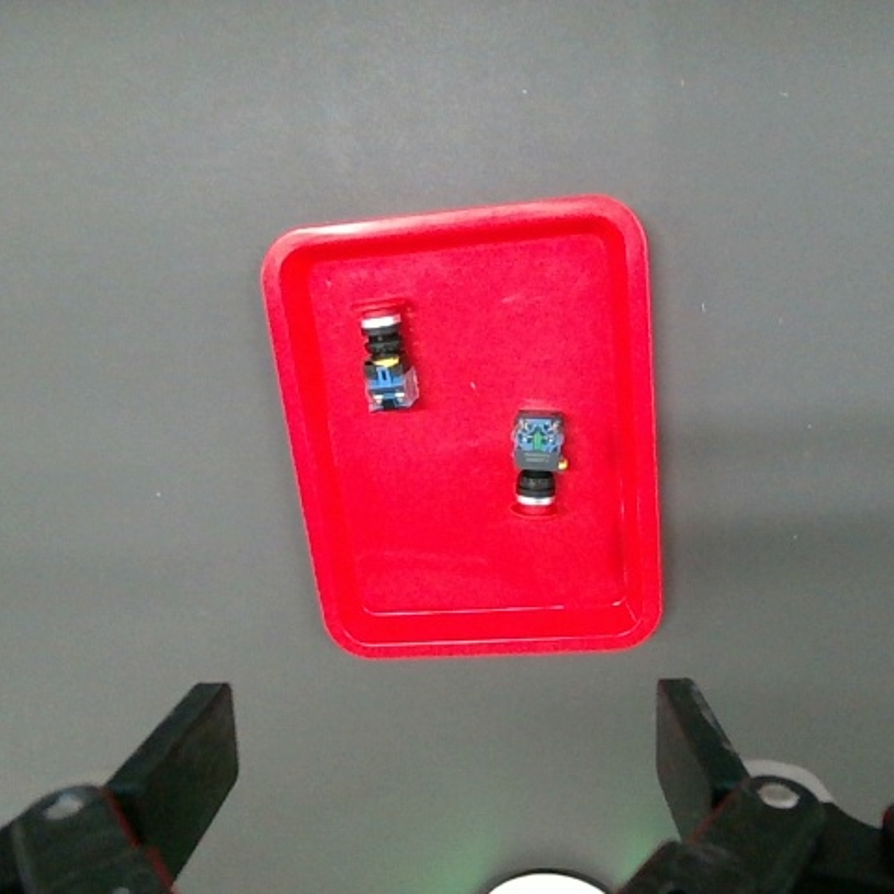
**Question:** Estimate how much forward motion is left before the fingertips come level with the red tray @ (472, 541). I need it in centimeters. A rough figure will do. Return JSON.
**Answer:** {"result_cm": 40}

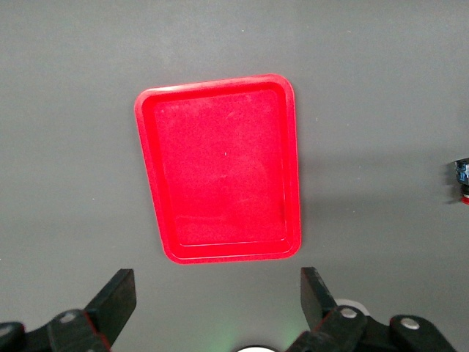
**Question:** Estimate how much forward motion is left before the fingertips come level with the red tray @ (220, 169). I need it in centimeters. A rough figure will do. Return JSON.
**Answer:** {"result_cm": 36}

